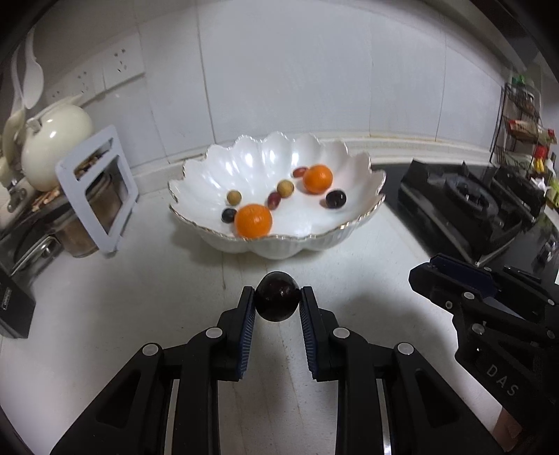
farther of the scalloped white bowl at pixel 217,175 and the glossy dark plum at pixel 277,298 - The scalloped white bowl.
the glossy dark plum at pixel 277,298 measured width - 2.6 centimeters.
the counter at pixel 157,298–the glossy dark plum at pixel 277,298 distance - 17.6 centimeters.
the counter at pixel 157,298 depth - 21.4 centimeters.
